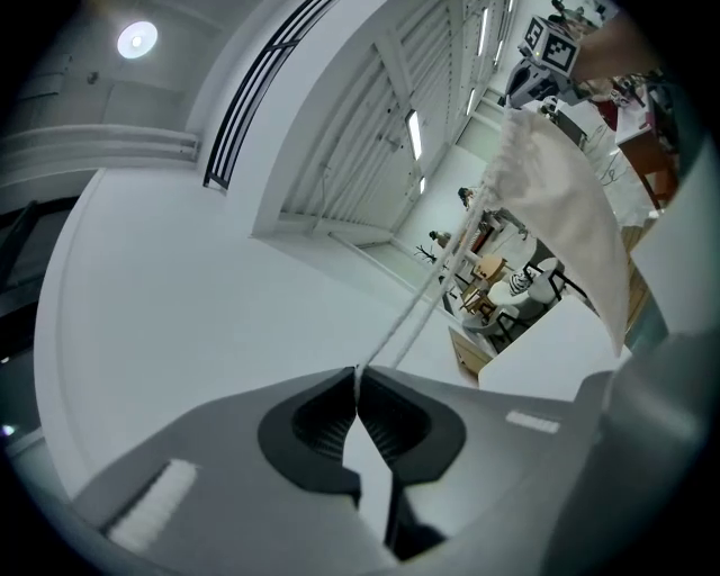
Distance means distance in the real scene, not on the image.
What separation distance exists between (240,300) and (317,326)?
0.35 m

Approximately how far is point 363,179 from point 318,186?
0.96m

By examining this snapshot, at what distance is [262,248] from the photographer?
1.03m

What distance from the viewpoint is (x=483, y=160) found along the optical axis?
4.08m

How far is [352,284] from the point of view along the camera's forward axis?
4.188ft

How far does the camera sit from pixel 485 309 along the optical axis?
1.91 m

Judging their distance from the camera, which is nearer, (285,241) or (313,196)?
(285,241)

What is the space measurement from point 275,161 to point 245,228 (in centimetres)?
49.8

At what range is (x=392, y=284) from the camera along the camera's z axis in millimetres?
1755

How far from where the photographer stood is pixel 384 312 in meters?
1.15

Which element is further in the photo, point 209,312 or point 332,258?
point 332,258

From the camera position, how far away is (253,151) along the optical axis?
0.86m

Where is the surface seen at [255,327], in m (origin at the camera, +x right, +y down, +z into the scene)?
(-0.370, 0.164, 0.566)

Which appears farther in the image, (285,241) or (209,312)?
(285,241)

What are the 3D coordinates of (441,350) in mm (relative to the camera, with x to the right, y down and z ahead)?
(613, 481, 1099)

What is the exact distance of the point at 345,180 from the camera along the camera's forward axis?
1.99 meters

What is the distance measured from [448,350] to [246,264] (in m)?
1.46
